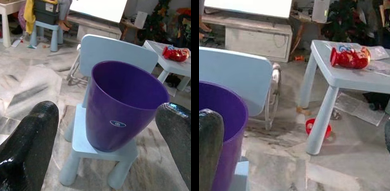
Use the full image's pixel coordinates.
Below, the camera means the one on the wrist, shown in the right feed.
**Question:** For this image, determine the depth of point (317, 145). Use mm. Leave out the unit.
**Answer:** 1318

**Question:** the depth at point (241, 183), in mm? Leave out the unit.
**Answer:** 783

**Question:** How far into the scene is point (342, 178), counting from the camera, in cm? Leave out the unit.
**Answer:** 124.9

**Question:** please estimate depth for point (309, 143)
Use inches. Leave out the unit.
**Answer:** 52.6

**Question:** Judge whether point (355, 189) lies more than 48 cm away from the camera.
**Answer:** Yes.

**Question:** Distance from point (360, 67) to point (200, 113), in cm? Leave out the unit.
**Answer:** 122.3

